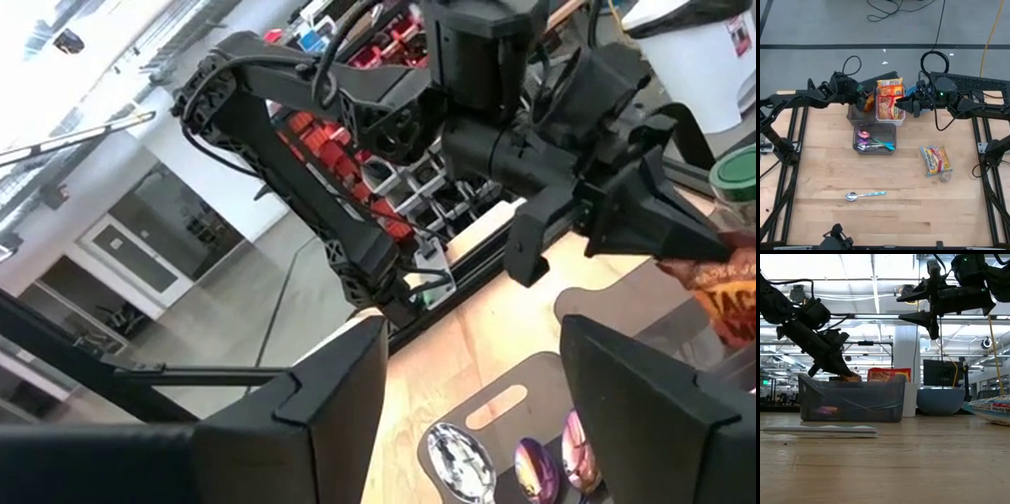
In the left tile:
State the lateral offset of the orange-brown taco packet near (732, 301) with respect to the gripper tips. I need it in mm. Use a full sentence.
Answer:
Lining my fingers up with the orange-brown taco packet near (732, 301) takes a sideways move of 177 millimeters to the right.
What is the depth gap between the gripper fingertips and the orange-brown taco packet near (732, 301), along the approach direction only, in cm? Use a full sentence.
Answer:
For the fingertips to be even with the orange-brown taco packet near (732, 301), the arm must advance 15.5 centimeters.
